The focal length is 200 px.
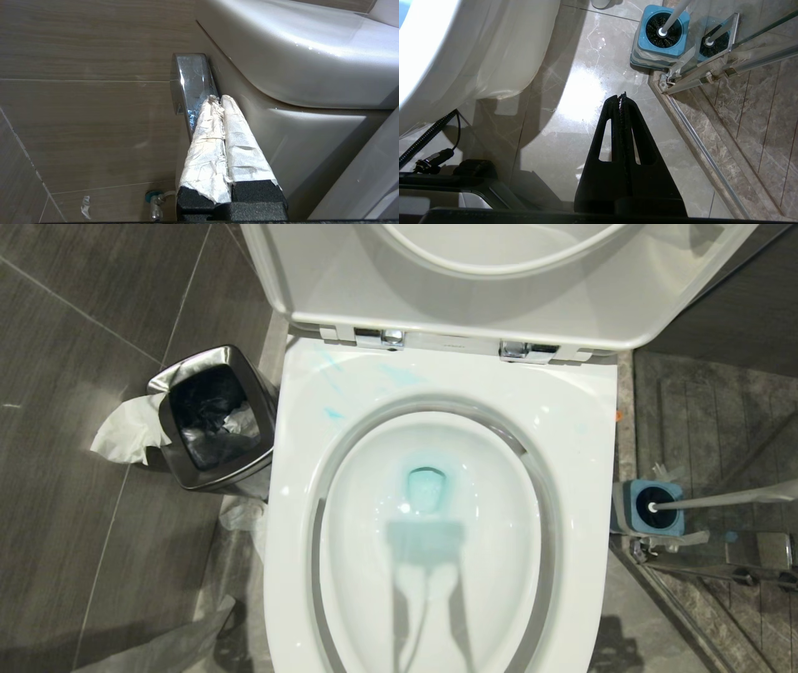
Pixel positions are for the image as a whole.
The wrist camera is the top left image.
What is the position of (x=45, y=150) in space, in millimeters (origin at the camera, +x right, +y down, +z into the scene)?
(-339, 78, 446)

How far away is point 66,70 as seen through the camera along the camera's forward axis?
36.5 centimetres

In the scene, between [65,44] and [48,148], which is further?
[48,148]

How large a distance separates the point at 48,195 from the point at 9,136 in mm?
207

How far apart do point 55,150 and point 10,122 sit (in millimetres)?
96

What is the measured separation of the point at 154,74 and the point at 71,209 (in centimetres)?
47.1

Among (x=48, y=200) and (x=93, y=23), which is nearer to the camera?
(x=93, y=23)

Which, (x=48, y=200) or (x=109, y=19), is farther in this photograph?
(x=48, y=200)

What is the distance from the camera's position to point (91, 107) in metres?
0.407

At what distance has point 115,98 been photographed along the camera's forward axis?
406 mm

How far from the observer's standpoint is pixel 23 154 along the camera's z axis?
434 mm

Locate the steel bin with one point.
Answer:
(190, 84)

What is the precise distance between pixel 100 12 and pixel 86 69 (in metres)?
0.102

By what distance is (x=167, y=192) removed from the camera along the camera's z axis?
59.1 cm

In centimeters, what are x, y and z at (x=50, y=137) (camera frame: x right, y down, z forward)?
(-31.6, 4.7, 42.9)

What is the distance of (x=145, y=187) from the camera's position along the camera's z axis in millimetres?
565

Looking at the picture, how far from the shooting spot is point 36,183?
0.477 meters

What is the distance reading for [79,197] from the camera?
54.9 centimetres
